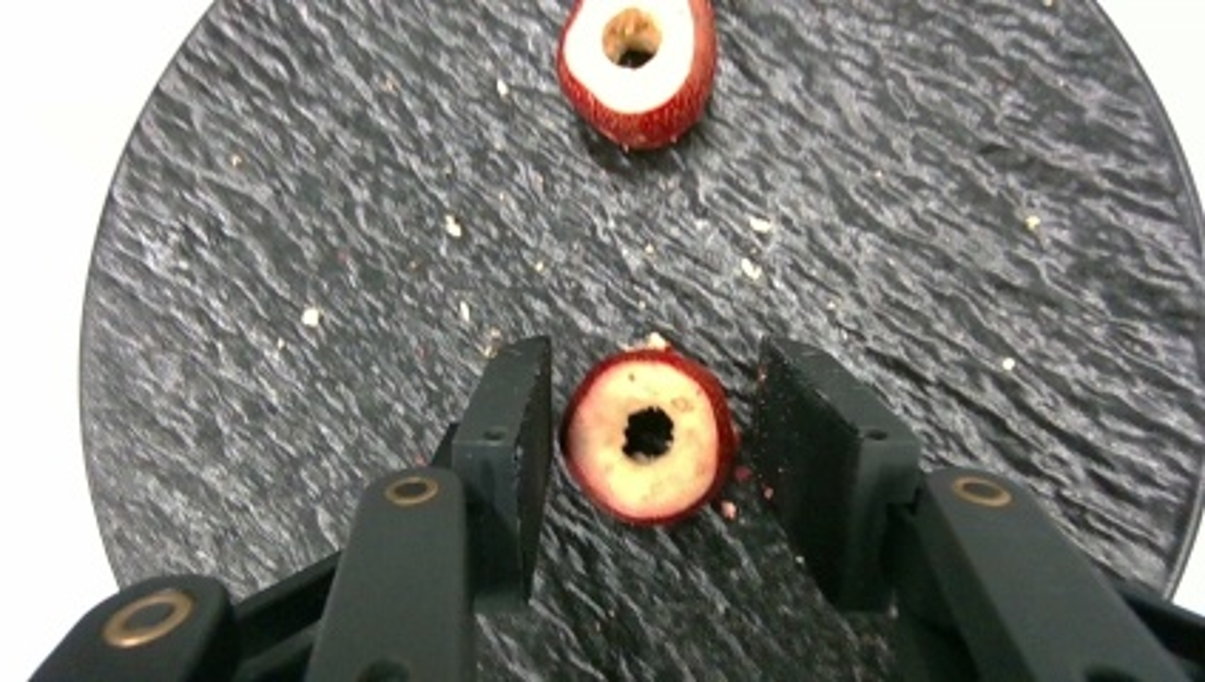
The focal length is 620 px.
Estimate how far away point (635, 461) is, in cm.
10.4
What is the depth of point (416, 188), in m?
0.133
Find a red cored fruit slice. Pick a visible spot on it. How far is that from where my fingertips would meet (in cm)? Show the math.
Where the fingertips would meet: at (650, 376), depth ≈ 11.2 cm
Red cored fruit slice: at (646, 427), depth ≈ 10.6 cm
Ahead = object depth − fingertip depth = 10.6 − 11.2 = -0.6 cm
Right of the fingertips ≈ -0.1 cm
Down from the fingertips ≈ 0.8 cm
Straight-line distance = √(ahead² + right² + down²) = √((-0.6)² + (-0.1)² + 0.8²) = 1.0 cm
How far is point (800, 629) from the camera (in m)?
0.110
